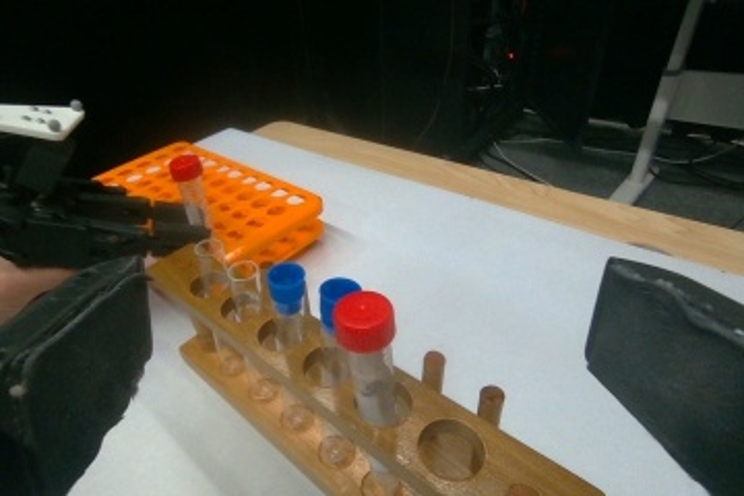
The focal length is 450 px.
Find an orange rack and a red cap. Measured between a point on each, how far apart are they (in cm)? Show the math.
Orange rack: pixel (265, 211), depth: about 37.7 cm
Red cap: pixel (362, 315), depth: about 14.9 cm
Difference across the image: about 8.0 cm
Depth difference = 37.7 - 14.9 = 22.8 cm
Straight-line distance = sqrt(difference across the image^2 + depth difference^2) = sqrt(8.0^2 + 22.8^2) = 24.2 cm
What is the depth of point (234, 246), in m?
0.341
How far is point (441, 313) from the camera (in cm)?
32.8
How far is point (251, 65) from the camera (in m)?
1.477
